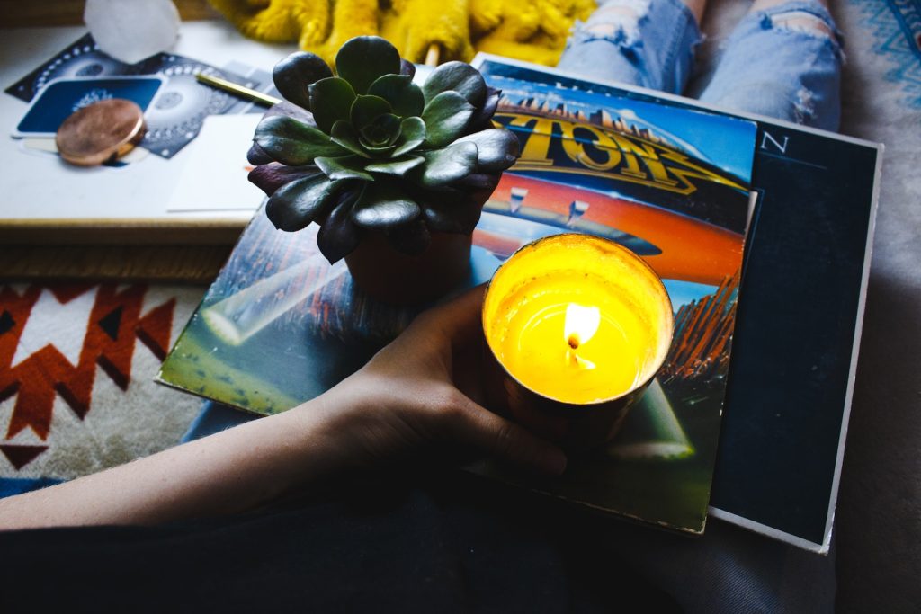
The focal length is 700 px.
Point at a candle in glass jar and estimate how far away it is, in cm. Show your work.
Pixel: (577, 318)
Edges: (486, 298), (669, 341)
Apparent span = √((669 − 486)² + (341 − 298)²) = 188 px
Physical span ≈ 8.6 cm
Distance from the camera = focal length × physical span / apparent span = 700 × 8.6 / 188 = 32.0 cm
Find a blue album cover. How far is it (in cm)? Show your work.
Pixel: (782, 316)
Edges: (750, 118), (823, 548)
Apparent span = √((823 − 750)² + (548 − 118)²) = 436 px
Physical span ≈ 22.9 cm
Distance from the camera = focal length × physical span / apparent span = 700 × 22.9 / 436 = 36.8 cm
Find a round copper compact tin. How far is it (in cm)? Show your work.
Pixel: (101, 131)
Edges: (58, 149), (143, 114)
Apparent span = √((143 − 58)² + (149 − 114)²) = 92 px
Physical span ≈ 7.4 cm
Distance from the camera = focal length × physical span / apparent span = 700 × 7.4 / 92 = 56.3 cm
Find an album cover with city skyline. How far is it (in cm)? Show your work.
Pixel: (540, 194)
Edges: (177, 342), (738, 254)
Apparent span = √((738 − 177)² + (342 − 254)²) = 568 px
Physical span ≈ 31.3 cm
Distance from the camera = focal length × physical span / apparent span = 700 × 31.3 / 568 = 38.6 cm
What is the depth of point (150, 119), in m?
0.58
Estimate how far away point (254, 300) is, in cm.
38.8
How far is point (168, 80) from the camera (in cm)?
60.9
